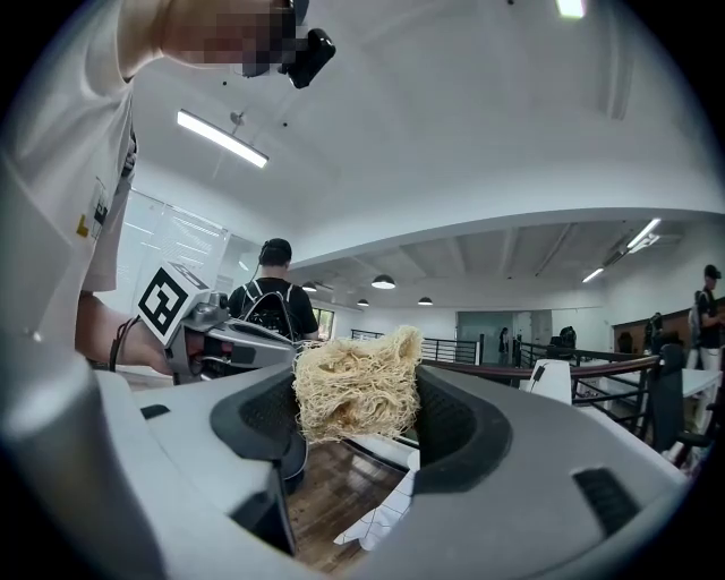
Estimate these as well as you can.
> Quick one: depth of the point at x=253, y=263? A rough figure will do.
Close to 9 ft.
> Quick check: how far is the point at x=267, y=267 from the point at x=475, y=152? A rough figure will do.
Looks like 8 ft.
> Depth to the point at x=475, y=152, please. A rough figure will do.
I'd estimate 5 ft.
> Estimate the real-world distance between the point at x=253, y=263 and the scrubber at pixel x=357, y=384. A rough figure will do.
It comes to 11 ft.
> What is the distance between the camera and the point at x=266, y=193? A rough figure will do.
I'd estimate 9 ft.
